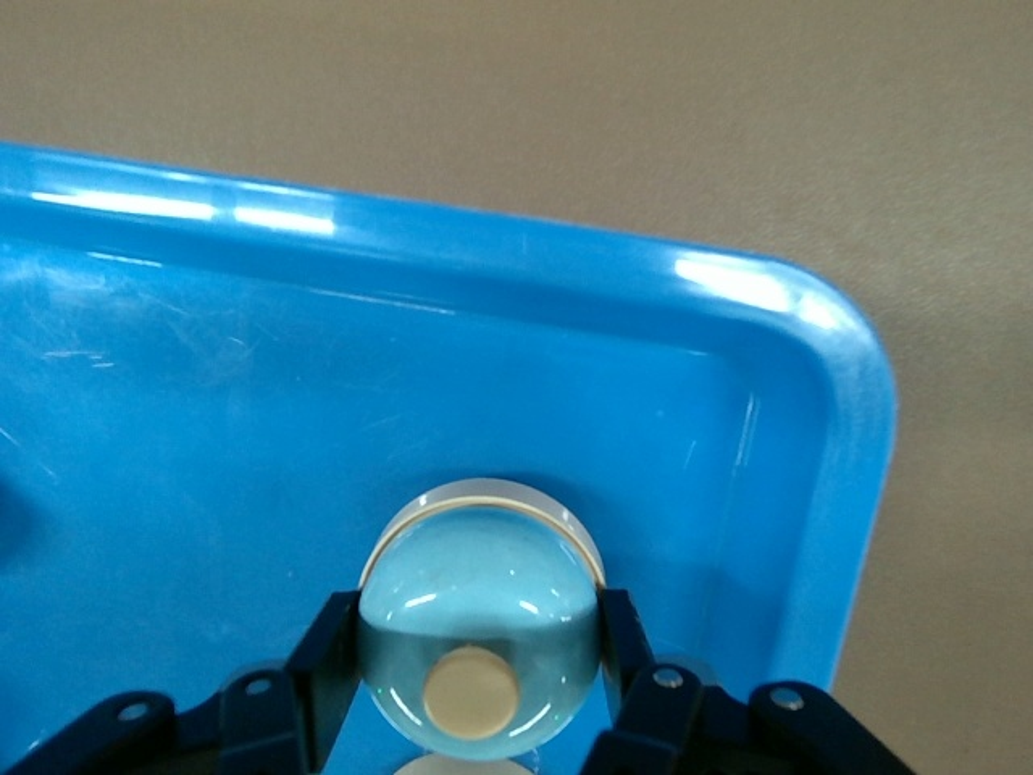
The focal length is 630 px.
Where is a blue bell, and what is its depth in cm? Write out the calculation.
Location: (480, 620)
Edges: (358, 630), (600, 610)
Size in pixels = √((600 - 358)² + (630 - 610)²) = 243 px
True size ≈ 5.4 cm
Distance from the camera = focal length · true size / size in pixels = 630 · 5.4 / 243 = 14.0 cm
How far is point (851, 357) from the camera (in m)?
0.134
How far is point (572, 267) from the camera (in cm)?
13.7
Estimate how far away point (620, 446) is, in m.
0.170
